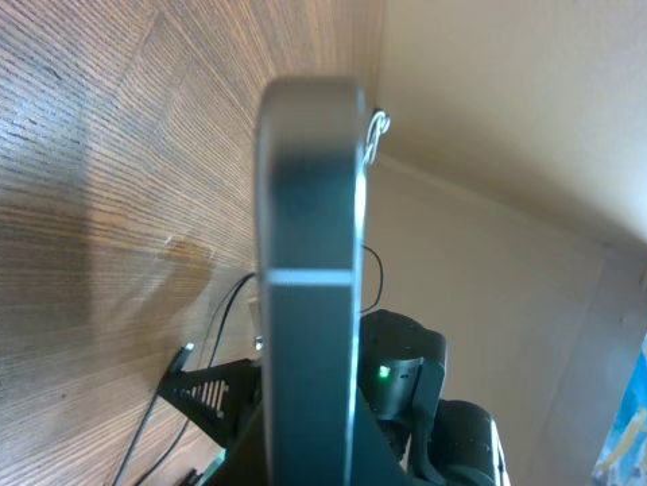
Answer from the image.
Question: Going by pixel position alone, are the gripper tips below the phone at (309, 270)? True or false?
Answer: true

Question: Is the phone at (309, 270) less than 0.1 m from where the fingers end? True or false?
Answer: true

